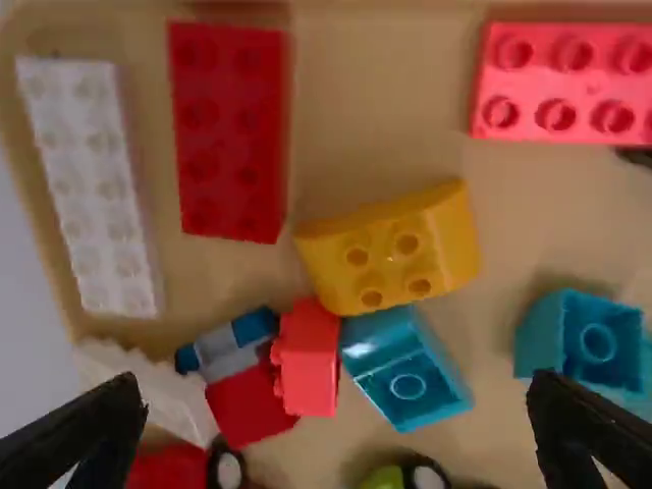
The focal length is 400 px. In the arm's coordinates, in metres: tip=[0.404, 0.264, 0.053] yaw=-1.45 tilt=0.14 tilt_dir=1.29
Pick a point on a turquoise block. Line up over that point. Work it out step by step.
Turquoise block: at (392, 330)
Where the gripper would land: (354, 290)
Error right in the picture ≈ 0.014 m
Error up in the picture ≈ -0.017 m
Picture right, in the arm's axes = (cos(yaw), sin(yaw)) = (cos(-1.45), sin(-1.45)) = (0.121, -0.993)
Picture up, in the arm's axes = (-sin(yaw), cos(yaw)) = (0.993, 0.121)
Move = error right × picture right + error up × picture up = 0.014 × (0.121, -0.993) + (-0.017) × (0.993, 0.121) = (-0.015, -0.016) m
Goal = tip + move = (0.404, 0.264) + (-0.015, -0.016) = (0.389, 0.248) m
Distance to move = √((-0.015)² + (-0.016)²) = 0.022 m
Lined up before moving (within 0.02 m)? 0.022 ≥ 0.02, so no
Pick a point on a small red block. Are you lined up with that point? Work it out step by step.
Small red block: at (308, 368)
Where the gripper would land: (354, 290)
Error right in the picture ≈ -0.015 m
Error up in the picture ≈ -0.027 m
Picture right, in the arm's axes = (cos(yaw), sin(yaw)) = (cos(-1.45), sin(-1.45)) = (0.121, -0.993)
Picture up, in the arm's axes = (-sin(yaw), cos(yaw)) = (0.993, 0.121)
Move = error right × picture right + error up × picture up = -0.015 × (0.121, -0.993) + (-0.027) × (0.993, 0.121) = (-0.029, 0.012) m
Goal = tip + move = (0.404, 0.264) + (-0.029, 0.012) = (0.375, 0.276) m
Distance to move = √((-0.029)² + 0.012²) = 0.031 m
Lined up (within 0.02 m)? 0.031 ≥ 0.02, so no
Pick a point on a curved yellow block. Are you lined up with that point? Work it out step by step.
Curved yellow block: at (397, 250)
Where the gripper would land: (354, 290)
Error right in the picture ≈ 0.014 m
Error up in the picture ≈ 0.015 m
Picture right, in the arm's axes = (cos(yaw), sin(yaw)) = (cos(-1.45), sin(-1.45)) = (0.121, -0.993)
Picture up, in the arm's axes = (-sin(yaw), cos(yaw)) = (0.993, 0.121)
Move = error right × picture right + error up × picture up = 0.014 × (0.121, -0.993) + 0.015 × (0.993, 0.121) = (0.017, -0.012) m
Goal = tip + move = (0.404, 0.264) + (0.017, -0.012) = (0.421, 0.252) m
Distance to move = √(0.017² + (-0.012)²) = 0.021 m
Lined up (within 0.02 m)? 0.021 ≥ 0.02, so no
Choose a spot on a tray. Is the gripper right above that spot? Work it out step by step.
Tray: at (377, 83)
Where the gripper would land: (354, 290)
Error right in the picture ≈ 0.005 m
Error up in the picture ≈ 0.068 m
Picture right, in the arm's axes = (cos(yaw), sin(yaw)) = (cos(-1.45), sin(-1.45)) = (0.121, -0.993)
Picture up, in the arm's axes = (-sin(yaw), cos(yaw)) = (0.993, 0.121)
Move = error right × picture right + error up × picture up = 0.005 × (0.121, -0.993) + 0.068 × (0.993, 0.121) = (0.068, 0.003) m
Goal = tip + move = (0.404, 0.264) + (0.068, 0.003) = (0.472, 0.267) m
Distance to move = √(0.068² + 0.003²) = 0.068 m
Lined up (within 0.02 m)? 0.068 ≥ 0.02, so no
